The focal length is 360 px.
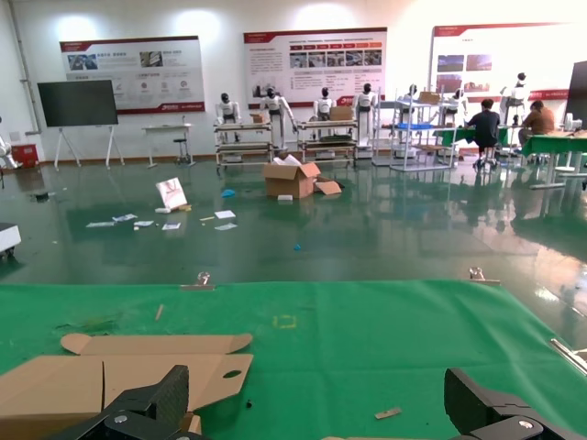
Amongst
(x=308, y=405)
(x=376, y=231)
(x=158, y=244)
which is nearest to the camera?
(x=308, y=405)

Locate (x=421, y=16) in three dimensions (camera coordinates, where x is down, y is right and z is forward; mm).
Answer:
(-3805, 2330, 6586)

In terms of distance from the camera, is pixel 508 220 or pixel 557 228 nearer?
pixel 557 228

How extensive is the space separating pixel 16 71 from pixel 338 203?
630.7 centimetres

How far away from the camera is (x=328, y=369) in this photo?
51.2 cm

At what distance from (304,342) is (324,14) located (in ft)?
23.86

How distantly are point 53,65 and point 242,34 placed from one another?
356.4cm

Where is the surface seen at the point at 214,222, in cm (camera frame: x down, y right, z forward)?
(0.0, -90.9, 402.4)

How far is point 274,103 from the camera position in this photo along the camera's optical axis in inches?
275.58

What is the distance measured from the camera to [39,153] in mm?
7050

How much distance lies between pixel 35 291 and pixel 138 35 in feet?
23.67

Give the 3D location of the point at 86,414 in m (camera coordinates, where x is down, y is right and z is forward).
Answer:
(0.211, -0.229, 0.389)

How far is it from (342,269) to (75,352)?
2.51 m

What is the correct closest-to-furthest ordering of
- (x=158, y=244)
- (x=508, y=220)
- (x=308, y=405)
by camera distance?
1. (x=308, y=405)
2. (x=158, y=244)
3. (x=508, y=220)

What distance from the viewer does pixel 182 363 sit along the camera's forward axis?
0.51 meters

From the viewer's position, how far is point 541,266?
2954mm

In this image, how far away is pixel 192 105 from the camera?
23.079 ft

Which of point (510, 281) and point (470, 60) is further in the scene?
point (470, 60)

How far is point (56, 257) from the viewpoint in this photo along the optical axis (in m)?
3.19

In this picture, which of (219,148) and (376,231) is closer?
(376,231)

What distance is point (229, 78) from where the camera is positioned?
22.728ft

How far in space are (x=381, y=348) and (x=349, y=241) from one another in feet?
9.80

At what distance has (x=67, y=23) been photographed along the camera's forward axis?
21.039ft
